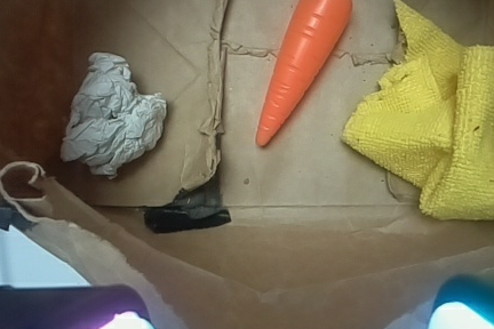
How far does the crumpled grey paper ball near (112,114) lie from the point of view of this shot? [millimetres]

197mm.

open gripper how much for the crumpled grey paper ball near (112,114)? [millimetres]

49mm.

